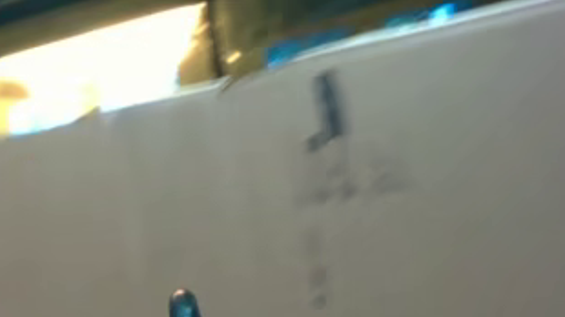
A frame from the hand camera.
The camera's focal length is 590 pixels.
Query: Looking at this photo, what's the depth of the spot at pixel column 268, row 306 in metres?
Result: 0.607 meters.
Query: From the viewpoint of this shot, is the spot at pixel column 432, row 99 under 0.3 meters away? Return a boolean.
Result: False
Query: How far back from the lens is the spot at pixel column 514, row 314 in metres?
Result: 0.552 meters.
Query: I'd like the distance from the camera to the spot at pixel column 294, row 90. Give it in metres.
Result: 0.606 meters.
